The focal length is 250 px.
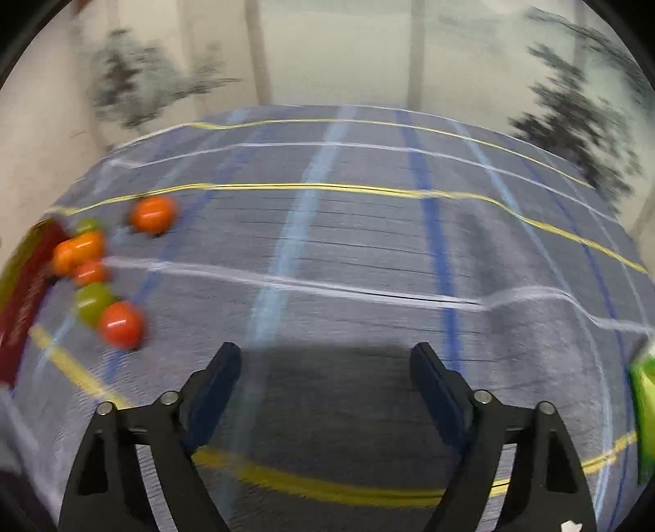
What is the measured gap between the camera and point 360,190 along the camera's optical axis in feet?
0.675

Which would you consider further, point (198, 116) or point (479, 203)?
point (198, 116)

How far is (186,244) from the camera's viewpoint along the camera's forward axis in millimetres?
178

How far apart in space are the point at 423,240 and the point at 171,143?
44.9 cm

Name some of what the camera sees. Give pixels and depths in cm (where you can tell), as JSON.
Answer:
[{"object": "green packet", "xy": [644, 409]}, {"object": "red fruit", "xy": [121, 323], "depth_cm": 11.4}, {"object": "blue-grey plaid cloth", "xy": [368, 253], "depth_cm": 16.1}]

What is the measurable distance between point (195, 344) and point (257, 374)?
0.140 ft

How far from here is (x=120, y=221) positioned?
0.216 m

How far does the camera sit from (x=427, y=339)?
4.80 inches

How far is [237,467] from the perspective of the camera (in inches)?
3.39

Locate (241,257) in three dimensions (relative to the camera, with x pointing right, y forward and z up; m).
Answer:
(-0.058, 0.165, 0.014)

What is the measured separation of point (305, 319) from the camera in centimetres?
13.4

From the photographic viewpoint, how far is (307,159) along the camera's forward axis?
0.251 metres

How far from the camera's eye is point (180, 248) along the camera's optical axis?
176 mm

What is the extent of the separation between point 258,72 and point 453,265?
2.875ft

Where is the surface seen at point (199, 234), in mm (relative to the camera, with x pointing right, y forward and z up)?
(-102, 184, 35)

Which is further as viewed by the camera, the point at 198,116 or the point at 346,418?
the point at 198,116

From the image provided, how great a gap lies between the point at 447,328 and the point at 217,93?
1.147m

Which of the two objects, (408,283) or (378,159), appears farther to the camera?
(378,159)
